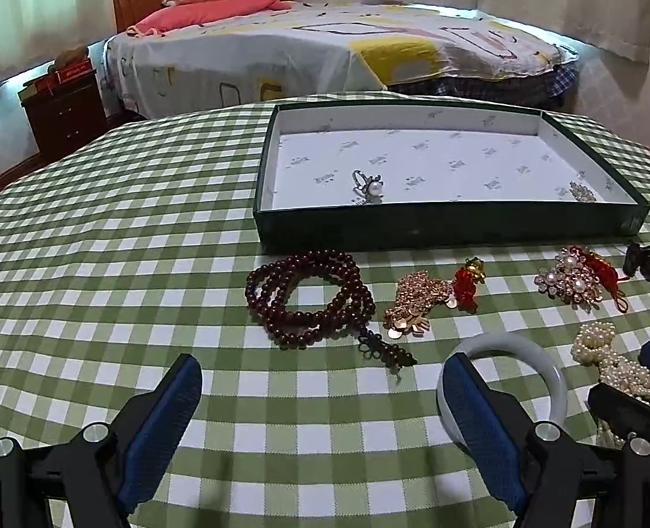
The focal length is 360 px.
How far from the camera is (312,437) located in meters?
0.147

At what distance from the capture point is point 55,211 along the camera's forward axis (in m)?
0.305

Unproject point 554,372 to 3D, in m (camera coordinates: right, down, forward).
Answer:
(0.120, 0.056, 0.155)

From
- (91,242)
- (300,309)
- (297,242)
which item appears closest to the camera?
(300,309)

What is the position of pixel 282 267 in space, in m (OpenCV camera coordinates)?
(-0.026, 0.002, 0.217)

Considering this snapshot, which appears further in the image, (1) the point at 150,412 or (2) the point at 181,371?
(2) the point at 181,371

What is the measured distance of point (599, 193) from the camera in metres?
0.288

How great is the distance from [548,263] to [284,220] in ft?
0.606

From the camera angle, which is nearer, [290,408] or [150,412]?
[150,412]

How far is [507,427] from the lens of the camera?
0.239 feet

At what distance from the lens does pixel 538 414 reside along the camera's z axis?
14.4cm

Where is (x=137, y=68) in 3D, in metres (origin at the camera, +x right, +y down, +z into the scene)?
(-0.824, -0.859, 1.262)

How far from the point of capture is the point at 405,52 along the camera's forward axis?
22.22 inches

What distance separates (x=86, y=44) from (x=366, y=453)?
2467mm

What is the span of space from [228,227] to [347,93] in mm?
372

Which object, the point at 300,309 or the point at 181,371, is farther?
the point at 300,309

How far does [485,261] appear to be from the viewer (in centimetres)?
22.6

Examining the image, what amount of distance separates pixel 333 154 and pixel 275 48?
44.8 cm

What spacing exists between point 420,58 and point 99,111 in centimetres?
187.0

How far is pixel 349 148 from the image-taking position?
0.349m

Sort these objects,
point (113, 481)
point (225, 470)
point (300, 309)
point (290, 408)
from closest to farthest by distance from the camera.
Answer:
point (113, 481) → point (225, 470) → point (290, 408) → point (300, 309)

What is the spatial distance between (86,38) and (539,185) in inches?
95.26

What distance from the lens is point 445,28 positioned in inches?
35.97
